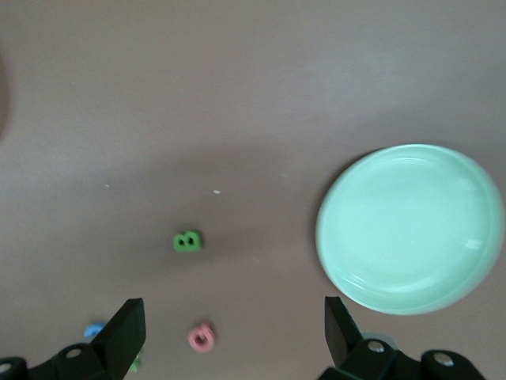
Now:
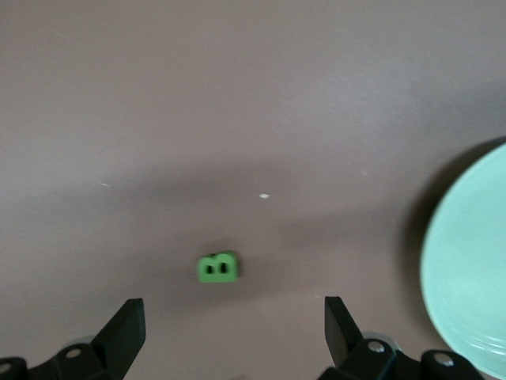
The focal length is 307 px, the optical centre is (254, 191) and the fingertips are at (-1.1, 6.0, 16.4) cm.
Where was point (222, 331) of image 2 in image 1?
[192, 285]
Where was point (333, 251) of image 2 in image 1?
[266, 229]
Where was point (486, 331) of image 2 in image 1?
[352, 270]
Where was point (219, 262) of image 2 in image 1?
[188, 237]
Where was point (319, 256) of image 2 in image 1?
[257, 233]
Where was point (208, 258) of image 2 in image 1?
[180, 234]
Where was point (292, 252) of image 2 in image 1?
[239, 230]
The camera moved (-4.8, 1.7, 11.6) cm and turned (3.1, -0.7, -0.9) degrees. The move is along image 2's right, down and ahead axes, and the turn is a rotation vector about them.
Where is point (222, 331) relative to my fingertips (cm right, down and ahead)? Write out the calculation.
Match in image 1: (192, 285)
Lens distortion: small
Corrected for the turn = (192, 285) rotated by (-3.1, 0.7, 0.9) degrees = (193, 302)
Disparity in x = 193 − 222 = -29 px
Pixels from centre = 193 − 254 = -61 px
Depth = (focal length × move right − pixels from centre × move ahead) / disparity = (307 × (-4.8) − (-61) × 11.6) / (-29) = (-1473.6 − (-707.6)) / (-29) = -766 / (-29) = 26.4 cm
Right of the camera = (x − centre x) × depth / focal length = (222 − 254) × 26.4 / 307 = -2.8 cm
Down from the camera = (y − centre y) × depth / focal length = (331 − 191) × 26.4 / 307 = 12.0 cm
From the fingertips = (right, down, depth) − fingertips = (-2.8, 12.0, 26.4) − (-1.1, 6.0, 16.4) = (-1.7, 6.0, 10.0) cm
Between the fingers? no
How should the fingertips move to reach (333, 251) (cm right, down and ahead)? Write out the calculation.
Match in image 1: (266, 229)
Lens distortion: small
Corrected for the turn = (266, 229) rotated by (-3.1, 0.7, 0.9) degrees = (269, 246)
Disparity in x = 269 − 333 = -64 px
Pixels from centre = 269 − 254 = 15 px
Depth = (focal length × move right − pixels from centre × move ahead) / disparity = (307 × (-4.8) − 15 × 11.6) / (-64) = (-1473.6 − 174) / (-64) = -1647.6 / (-64) = 25.7 cm
Right of the camera = (x − centre x) × depth / focal length = (333 − 254) × 25.7 / 307 = 6.6 cm
Down from the camera = (y − centre y) × depth / focal length = (251 − 191) × 25.7 / 307 = 5.0 cm
From the fingertips = (right, down, depth) − fingertips = (6.6, 5.0, 25.7) − (-1.1, 6.0, 16.4) = (7.7, -1.0, 9.3) cm
Between the fingers? no
